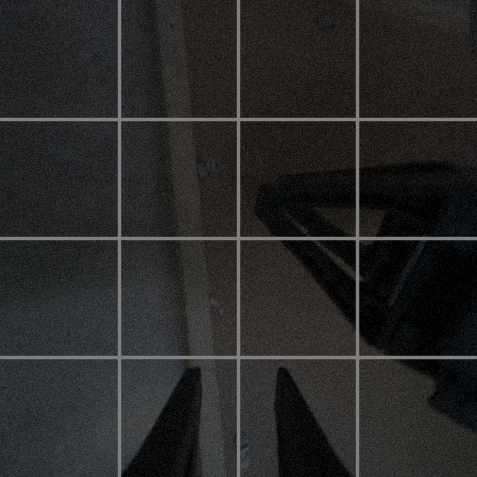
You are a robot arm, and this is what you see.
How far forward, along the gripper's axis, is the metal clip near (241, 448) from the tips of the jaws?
3.6 cm
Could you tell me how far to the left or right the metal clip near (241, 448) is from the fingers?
right 0.4 cm
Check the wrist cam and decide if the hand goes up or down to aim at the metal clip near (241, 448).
down
